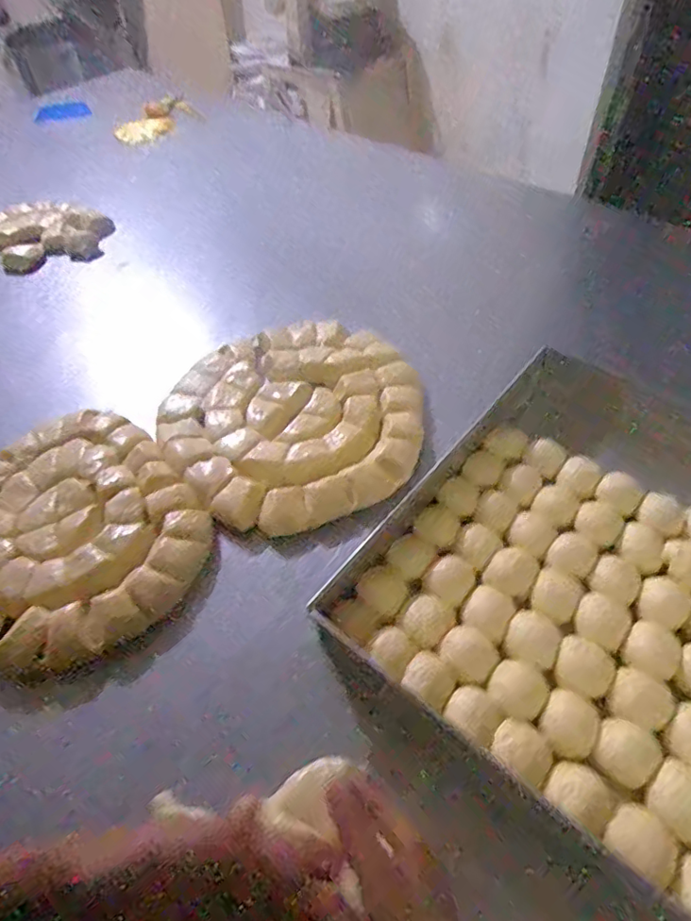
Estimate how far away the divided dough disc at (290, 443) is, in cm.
64.8
